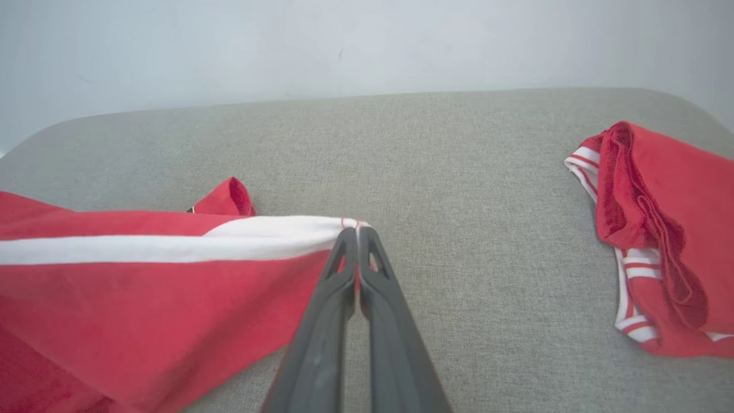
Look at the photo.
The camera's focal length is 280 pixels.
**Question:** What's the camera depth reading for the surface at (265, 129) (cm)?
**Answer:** 33.7

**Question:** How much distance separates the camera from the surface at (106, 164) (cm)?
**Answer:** 32.4

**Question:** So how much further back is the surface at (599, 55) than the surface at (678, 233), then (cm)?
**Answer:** 26.3

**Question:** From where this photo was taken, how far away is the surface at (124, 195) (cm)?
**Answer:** 28.4

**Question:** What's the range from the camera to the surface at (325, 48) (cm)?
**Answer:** 47.5

